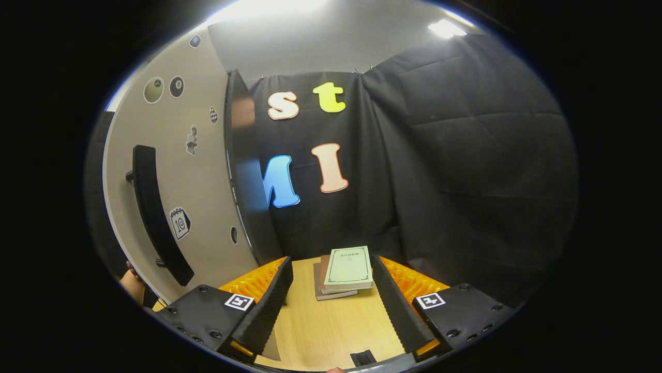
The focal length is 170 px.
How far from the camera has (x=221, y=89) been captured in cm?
25.8

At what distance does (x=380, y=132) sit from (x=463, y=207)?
1.915ft

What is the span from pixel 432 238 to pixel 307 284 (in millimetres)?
618

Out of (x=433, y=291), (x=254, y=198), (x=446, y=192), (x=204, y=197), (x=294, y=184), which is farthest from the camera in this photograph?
(x=294, y=184)

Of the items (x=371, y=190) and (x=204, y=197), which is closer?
(x=204, y=197)

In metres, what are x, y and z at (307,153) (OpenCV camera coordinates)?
(-0.124, -0.210, 0.801)

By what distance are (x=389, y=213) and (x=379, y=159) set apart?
322mm

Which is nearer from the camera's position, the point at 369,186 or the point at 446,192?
the point at 446,192

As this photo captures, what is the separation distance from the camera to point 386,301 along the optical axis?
89 mm

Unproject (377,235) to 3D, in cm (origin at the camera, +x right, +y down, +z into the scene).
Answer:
(24.5, 27.7, 83.8)

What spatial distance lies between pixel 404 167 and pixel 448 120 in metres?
0.340

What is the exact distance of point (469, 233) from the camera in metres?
0.509

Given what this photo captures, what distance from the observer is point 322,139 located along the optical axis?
31.99 inches

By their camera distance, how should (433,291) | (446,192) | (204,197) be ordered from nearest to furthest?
(433,291) → (204,197) → (446,192)

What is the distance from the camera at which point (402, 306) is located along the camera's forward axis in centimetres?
6.4

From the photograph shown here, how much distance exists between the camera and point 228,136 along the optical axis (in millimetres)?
310

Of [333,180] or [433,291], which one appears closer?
[433,291]

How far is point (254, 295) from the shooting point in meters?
0.075

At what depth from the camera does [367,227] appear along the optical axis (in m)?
0.839

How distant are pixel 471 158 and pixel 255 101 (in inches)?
44.37

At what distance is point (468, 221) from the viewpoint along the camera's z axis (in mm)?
516

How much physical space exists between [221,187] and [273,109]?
71.5 centimetres

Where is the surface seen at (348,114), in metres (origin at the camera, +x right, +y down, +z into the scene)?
(0.090, -0.475, 0.821)
